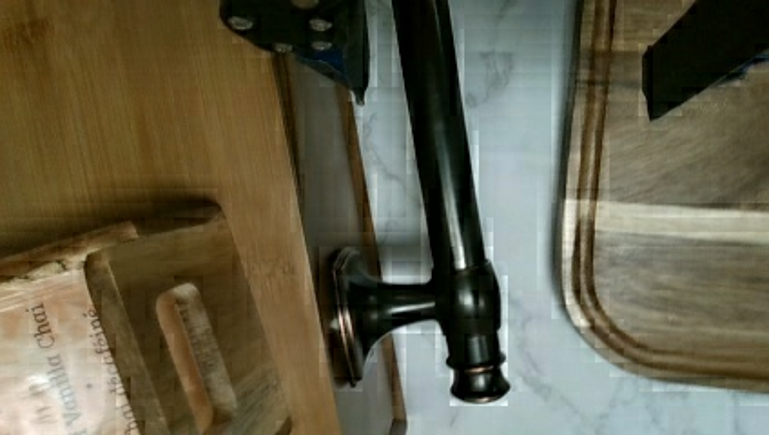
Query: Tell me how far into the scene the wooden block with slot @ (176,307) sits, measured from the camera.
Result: Approximately 14.6 cm
